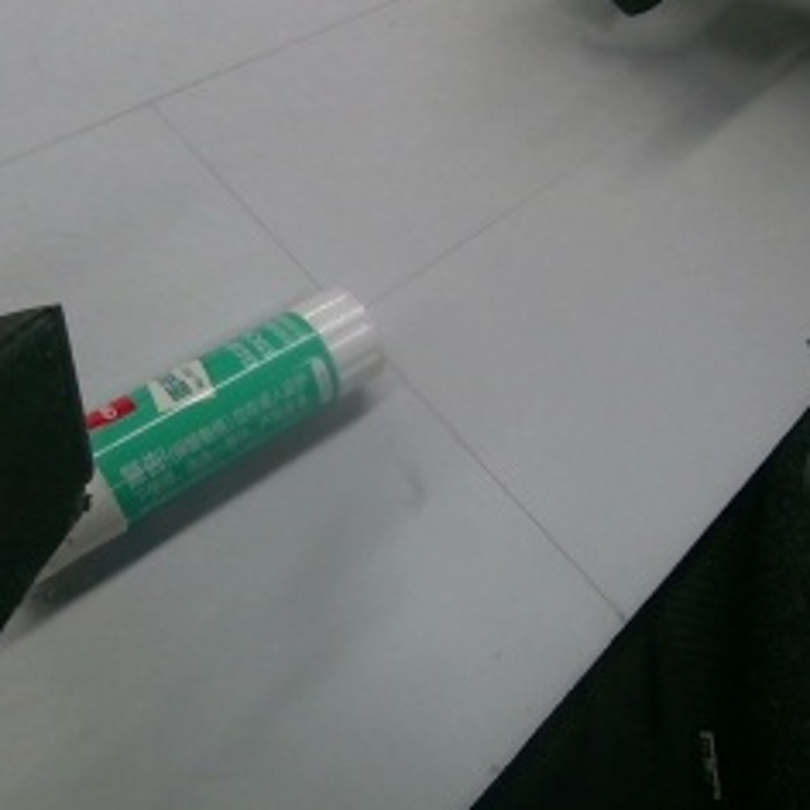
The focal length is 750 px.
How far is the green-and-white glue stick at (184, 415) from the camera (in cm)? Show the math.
Actual span: about 2.3 cm
Edges: (161, 378), (217, 468)
Apparent span = sqrt((217 - 161)^2 + (468 - 378)^2) = 106 px
Depth = focal length * actual span / apparent span = 750 * 2.3 / 106 = 16.3 cm
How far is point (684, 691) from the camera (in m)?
0.242
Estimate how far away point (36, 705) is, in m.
0.148
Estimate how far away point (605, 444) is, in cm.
20.8
